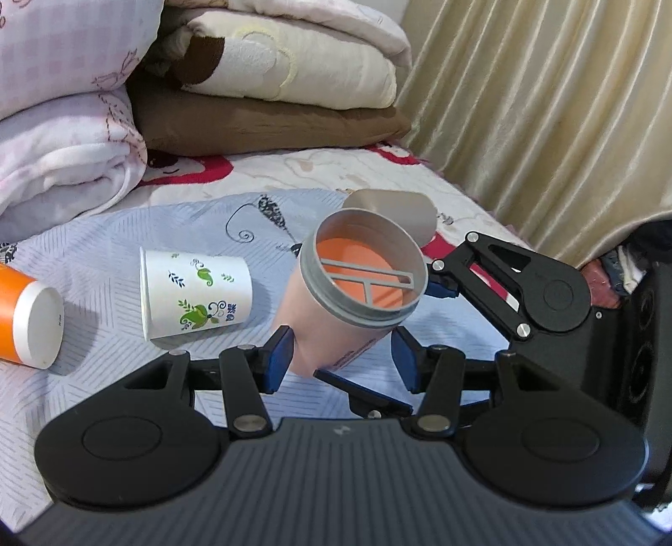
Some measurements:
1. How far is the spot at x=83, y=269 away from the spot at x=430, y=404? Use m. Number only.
0.304
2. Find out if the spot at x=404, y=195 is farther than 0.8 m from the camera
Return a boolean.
False
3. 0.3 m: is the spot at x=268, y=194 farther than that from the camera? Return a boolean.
True
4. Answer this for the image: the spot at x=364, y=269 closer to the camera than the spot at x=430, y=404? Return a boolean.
False
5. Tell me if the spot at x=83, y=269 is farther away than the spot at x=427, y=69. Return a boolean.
False
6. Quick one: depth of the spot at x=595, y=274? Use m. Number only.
0.602
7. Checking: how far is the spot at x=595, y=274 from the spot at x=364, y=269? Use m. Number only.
0.784
